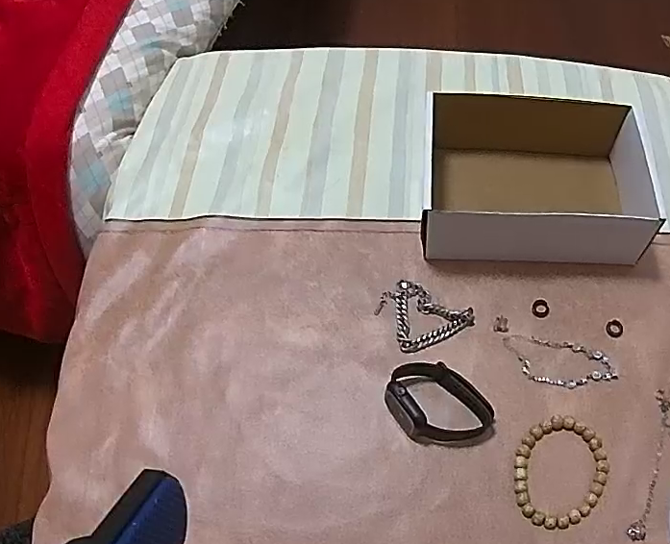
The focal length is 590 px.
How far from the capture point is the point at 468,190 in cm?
48.5

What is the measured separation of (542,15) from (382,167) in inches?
39.47

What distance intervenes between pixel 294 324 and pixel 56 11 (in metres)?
0.504

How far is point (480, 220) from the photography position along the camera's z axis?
0.402 meters

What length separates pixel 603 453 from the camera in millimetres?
366

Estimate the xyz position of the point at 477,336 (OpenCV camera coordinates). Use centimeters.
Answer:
(10.5, 4.8, 42.5)

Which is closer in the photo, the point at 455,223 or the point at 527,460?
the point at 527,460

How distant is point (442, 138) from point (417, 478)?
0.283m

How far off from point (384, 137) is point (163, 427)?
0.310m

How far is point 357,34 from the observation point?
1.249 metres

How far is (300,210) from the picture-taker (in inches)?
19.48

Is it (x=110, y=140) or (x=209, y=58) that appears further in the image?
(x=209, y=58)

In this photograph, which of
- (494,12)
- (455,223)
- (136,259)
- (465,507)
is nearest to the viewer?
(465,507)

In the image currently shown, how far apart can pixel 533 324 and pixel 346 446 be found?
0.166 meters

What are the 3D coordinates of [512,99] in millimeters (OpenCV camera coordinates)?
(140, -142, 448)

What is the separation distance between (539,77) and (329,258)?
28.7 centimetres

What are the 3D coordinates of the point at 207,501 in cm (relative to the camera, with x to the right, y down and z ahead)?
(-9.4, 15.9, 38.8)

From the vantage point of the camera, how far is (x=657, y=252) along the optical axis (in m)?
0.440

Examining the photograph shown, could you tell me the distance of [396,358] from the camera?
1.393 feet

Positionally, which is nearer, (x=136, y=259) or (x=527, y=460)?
(x=527, y=460)

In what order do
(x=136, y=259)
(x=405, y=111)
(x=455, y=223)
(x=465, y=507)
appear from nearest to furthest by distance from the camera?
(x=465, y=507) < (x=455, y=223) < (x=136, y=259) < (x=405, y=111)

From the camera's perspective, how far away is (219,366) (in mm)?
436

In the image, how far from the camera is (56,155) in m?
0.521
